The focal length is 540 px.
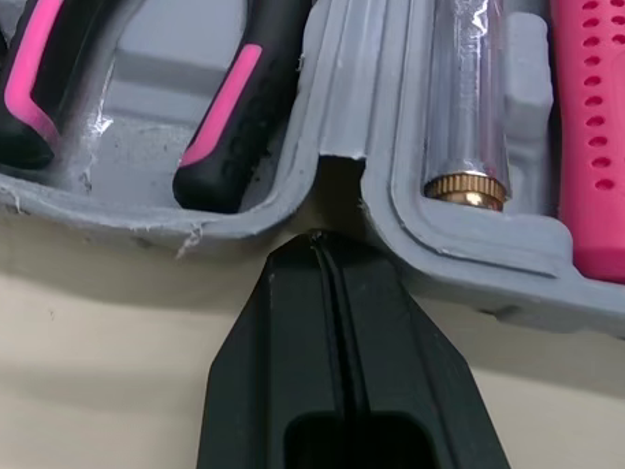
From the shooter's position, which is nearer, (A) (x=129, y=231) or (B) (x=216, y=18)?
(A) (x=129, y=231)

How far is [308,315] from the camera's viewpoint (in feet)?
0.229

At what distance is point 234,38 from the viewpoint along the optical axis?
0.103 metres

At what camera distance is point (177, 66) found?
101mm

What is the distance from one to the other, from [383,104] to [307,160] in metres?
0.019

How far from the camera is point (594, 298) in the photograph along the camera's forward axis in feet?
0.257

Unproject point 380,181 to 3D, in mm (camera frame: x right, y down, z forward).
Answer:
(11, -8, 85)

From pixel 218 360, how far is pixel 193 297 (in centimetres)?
2.7

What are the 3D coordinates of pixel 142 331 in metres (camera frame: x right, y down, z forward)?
(-0.029, 0.017, 0.091)

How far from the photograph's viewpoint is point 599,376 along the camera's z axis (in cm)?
9.4

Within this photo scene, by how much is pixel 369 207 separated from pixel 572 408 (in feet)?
0.158

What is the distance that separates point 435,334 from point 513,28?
0.230 ft

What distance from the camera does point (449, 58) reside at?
0.096m

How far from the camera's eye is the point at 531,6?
122 mm

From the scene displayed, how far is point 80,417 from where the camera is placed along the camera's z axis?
86 mm

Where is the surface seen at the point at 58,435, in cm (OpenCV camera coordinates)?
(-4.1, 3.3, 8.6)

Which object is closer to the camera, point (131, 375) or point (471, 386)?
point (471, 386)

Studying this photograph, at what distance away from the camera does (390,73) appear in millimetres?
96

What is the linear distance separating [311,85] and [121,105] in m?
0.039

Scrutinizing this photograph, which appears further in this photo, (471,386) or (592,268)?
(592,268)

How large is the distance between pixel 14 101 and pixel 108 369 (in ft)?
0.155
